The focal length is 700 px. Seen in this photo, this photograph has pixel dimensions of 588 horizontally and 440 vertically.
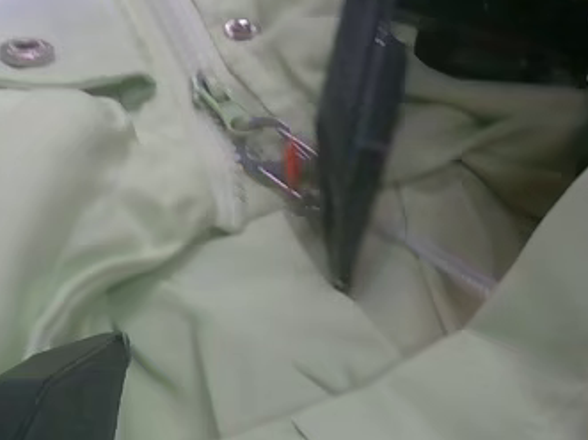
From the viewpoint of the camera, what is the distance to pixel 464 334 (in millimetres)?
141

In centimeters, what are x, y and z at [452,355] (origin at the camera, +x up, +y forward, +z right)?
(-2.7, 13.6, 3.1)

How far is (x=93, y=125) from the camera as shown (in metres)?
0.141

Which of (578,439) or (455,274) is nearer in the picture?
(578,439)

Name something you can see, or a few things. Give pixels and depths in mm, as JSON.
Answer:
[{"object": "silver snap", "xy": [23, 52], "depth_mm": 173}]

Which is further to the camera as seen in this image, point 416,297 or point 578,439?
point 416,297

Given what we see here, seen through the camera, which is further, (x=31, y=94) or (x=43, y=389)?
(x=31, y=94)

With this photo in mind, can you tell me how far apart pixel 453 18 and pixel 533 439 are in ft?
0.309

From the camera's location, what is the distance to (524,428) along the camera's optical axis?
0.372ft

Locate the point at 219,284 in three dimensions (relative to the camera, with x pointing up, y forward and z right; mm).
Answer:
(-13, 139, -15)

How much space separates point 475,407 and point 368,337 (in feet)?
0.094

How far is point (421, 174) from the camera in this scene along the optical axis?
0.539 feet

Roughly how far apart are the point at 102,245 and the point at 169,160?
0.034 meters

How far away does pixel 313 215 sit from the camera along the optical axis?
0.149m

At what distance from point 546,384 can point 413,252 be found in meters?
0.041

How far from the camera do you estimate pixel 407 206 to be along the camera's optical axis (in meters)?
0.158

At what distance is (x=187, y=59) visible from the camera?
185 mm

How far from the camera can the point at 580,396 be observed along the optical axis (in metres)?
0.111
